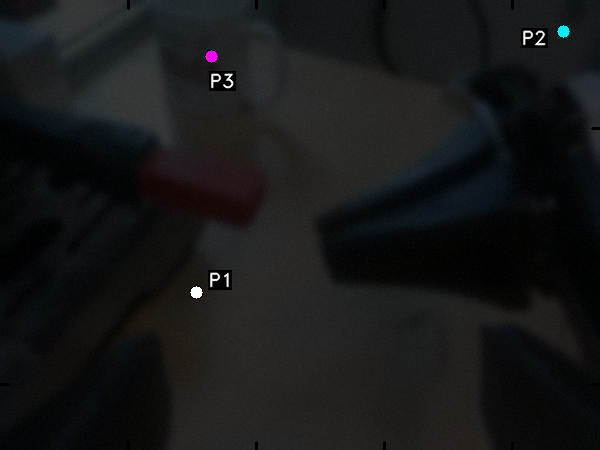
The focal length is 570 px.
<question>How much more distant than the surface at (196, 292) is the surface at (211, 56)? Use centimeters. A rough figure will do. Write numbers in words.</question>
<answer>eleven centimetres</answer>
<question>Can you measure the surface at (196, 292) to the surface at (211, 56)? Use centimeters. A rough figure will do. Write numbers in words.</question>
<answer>twenty-two centimetres</answer>
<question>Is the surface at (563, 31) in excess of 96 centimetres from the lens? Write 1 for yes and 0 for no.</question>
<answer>1</answer>
